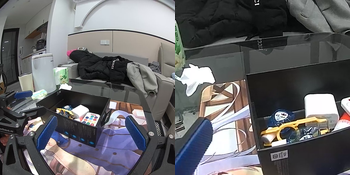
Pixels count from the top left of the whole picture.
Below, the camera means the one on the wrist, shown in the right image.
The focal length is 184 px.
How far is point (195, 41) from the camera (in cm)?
76.1
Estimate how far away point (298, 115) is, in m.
0.251
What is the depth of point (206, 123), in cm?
9.9
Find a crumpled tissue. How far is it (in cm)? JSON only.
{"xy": [197, 75], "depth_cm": 34.0}
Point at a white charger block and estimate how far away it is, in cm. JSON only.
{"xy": [318, 106], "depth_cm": 22.9}
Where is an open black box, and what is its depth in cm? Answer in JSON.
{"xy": [339, 153], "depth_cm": 14.4}
